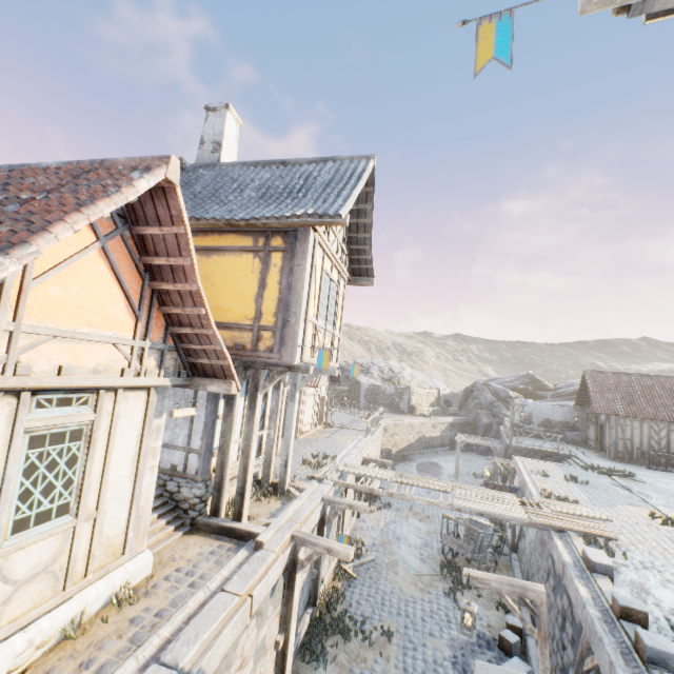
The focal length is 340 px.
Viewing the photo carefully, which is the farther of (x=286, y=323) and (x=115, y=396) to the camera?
(x=286, y=323)

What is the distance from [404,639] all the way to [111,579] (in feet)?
27.0

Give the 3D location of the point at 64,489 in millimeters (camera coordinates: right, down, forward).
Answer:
(-3648, 2039, 4516)

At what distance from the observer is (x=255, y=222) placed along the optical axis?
740 cm

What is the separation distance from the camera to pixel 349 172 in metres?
8.97

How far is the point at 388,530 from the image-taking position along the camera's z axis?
630 inches

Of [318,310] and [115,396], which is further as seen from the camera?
[318,310]

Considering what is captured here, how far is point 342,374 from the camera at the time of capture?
44.1 m

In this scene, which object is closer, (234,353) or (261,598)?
(261,598)

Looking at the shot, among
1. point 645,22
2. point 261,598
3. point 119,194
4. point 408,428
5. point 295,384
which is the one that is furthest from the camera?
point 408,428

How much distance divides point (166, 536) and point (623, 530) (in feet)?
42.1

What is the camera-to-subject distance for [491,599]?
11531mm

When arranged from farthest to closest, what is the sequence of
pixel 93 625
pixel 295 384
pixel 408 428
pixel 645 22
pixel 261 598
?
1. pixel 408 428
2. pixel 295 384
3. pixel 261 598
4. pixel 93 625
5. pixel 645 22

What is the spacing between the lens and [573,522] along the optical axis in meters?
9.67

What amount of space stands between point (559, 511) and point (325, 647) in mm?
7935

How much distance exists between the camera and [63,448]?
4.46 m

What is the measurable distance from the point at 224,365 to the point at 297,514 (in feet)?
15.9

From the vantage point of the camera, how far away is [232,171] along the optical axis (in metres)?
10.1

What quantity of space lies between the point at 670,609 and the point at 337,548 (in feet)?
21.3

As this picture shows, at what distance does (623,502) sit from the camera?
42.8 ft

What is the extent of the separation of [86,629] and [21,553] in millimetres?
1582

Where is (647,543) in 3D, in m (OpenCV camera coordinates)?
(8.68, 5.79, 9.43)

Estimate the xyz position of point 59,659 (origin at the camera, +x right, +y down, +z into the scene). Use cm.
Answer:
(-343, 398, 416)
